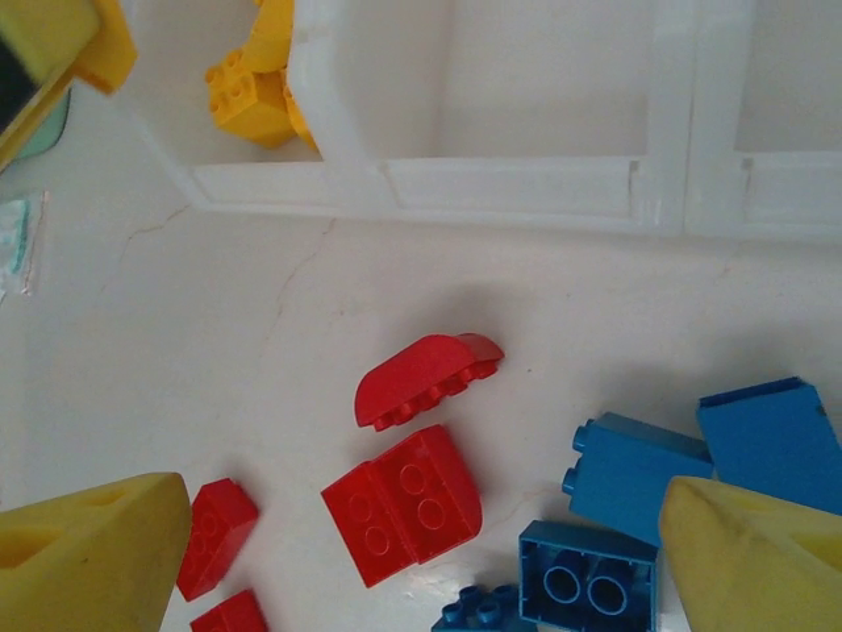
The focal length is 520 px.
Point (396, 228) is 0.0 centimetres above the work surface.
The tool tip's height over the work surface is 12.9 centimetres.
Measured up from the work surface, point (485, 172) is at 4.5 centimetres.
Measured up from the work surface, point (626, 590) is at 2.6 centimetres.
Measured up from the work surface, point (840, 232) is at 3.3 centimetres.
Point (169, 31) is 6.2 centimetres above the work surface.
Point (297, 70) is 7.9 centimetres above the work surface.
